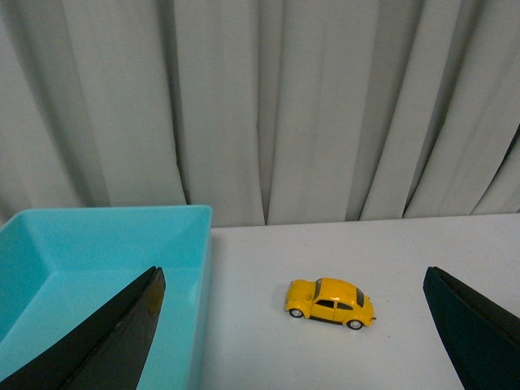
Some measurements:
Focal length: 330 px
Relative to the gripper, where exactly is the small rounded beetle toy car at (327, 300): left/right, above/below, ahead/behind in centimeters?

Approximately 7.0 cm right, 21.8 cm down and 18.8 cm forward.

Give me the depth of the shallow turquoise plastic tray at (67, 259). (in centimeters)

Maybe 44.4 cm.

Is the shallow turquoise plastic tray at (67, 259) to your left, gripper-wise?

Yes

